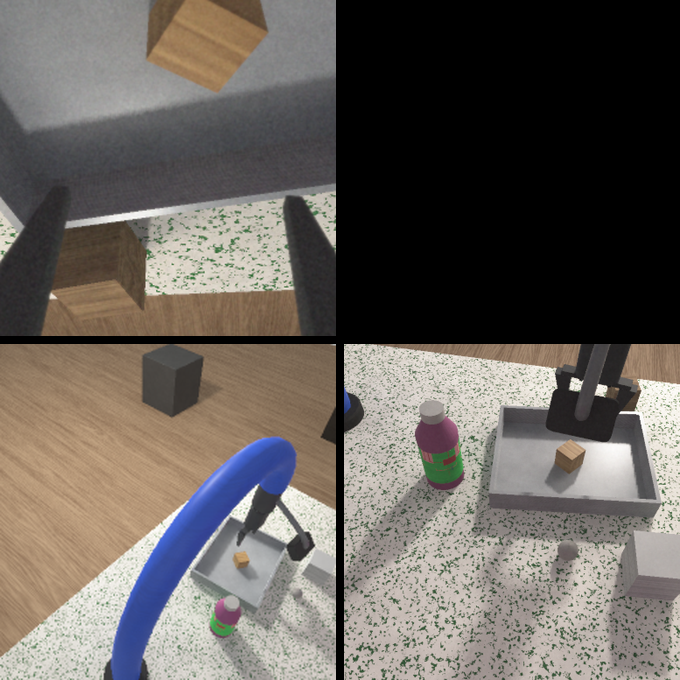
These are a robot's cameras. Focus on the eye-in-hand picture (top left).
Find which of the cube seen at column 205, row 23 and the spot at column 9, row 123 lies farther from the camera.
the spot at column 9, row 123
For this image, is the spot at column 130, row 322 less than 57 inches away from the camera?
no
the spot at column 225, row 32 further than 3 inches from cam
yes
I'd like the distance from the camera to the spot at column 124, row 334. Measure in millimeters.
2594 millimeters
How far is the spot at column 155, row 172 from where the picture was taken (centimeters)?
24.9 centimeters
